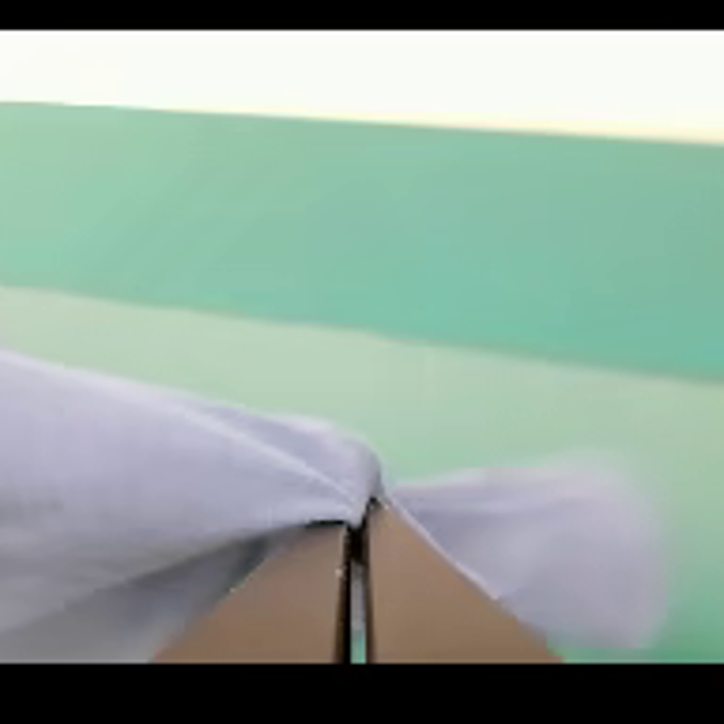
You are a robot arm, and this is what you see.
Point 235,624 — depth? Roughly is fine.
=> ~111 mm.
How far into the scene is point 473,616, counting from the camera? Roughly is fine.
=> ~116 mm.
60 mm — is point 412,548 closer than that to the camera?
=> No.
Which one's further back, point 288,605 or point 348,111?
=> Point 348,111.
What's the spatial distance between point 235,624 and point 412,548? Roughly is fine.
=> ~39 mm.
